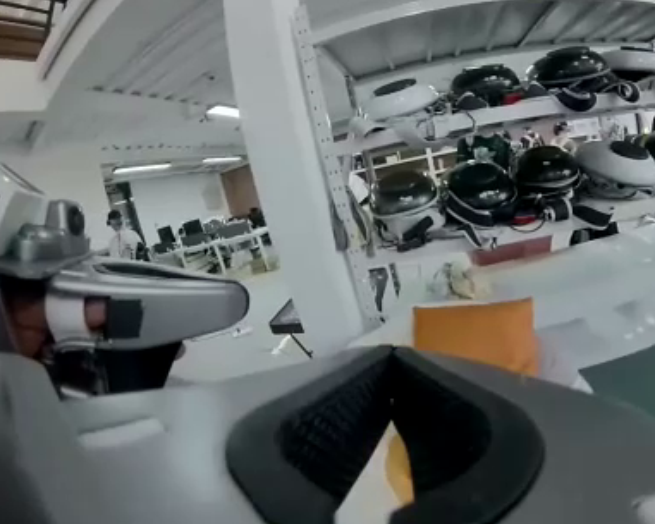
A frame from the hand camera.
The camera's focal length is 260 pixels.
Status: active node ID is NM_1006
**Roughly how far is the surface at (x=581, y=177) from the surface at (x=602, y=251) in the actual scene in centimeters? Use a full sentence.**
The distance of the surface at (x=581, y=177) from the surface at (x=602, y=251) is about 62.0 centimeters.

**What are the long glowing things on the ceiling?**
Strip lights

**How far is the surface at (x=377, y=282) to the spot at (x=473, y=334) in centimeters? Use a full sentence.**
The actual distance between the surface at (x=377, y=282) and the spot at (x=473, y=334) is close to 94.3 centimeters.

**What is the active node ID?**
The active node ID is NM_1006.

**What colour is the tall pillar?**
White

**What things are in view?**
There are gripper jaws, a grey hand-held device, shelves of black and white rounded gear, a pillar, an orange square item, ceiling lights, and a person and chairs in the background.

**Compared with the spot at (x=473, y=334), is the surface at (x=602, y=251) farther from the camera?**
Yes.

